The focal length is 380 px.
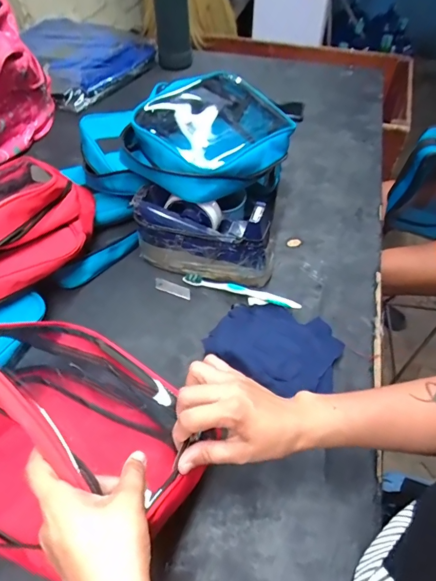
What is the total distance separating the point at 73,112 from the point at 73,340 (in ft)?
2.24

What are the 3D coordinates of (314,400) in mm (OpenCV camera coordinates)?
(91, 104, 364)

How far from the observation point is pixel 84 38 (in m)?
1.10

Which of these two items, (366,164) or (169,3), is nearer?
(366,164)

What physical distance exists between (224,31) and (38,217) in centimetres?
159.7

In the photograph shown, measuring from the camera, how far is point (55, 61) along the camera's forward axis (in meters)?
1.01

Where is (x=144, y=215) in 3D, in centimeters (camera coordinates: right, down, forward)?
(-10.5, -10.8, 55.0)

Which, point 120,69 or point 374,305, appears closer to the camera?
point 374,305

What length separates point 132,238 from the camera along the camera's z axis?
59.8cm

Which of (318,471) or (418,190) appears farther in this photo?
(418,190)

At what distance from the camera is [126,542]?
0.25 metres

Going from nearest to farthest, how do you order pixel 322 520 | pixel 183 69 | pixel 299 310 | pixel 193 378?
pixel 193 378, pixel 322 520, pixel 299 310, pixel 183 69

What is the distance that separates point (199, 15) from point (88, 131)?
4.501 ft

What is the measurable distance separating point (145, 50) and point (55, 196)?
0.76 meters

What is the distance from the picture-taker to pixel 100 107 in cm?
100.5

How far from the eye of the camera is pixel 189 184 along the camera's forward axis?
0.50 meters

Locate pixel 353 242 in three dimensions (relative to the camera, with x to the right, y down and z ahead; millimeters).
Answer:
(228, -81, 649)

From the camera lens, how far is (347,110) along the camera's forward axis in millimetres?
957

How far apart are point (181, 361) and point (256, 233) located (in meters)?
0.20

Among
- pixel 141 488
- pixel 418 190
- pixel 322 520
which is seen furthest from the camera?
pixel 418 190

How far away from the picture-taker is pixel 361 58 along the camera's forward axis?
5.440 feet

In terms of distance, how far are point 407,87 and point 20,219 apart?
1.43 meters

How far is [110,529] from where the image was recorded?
256 mm
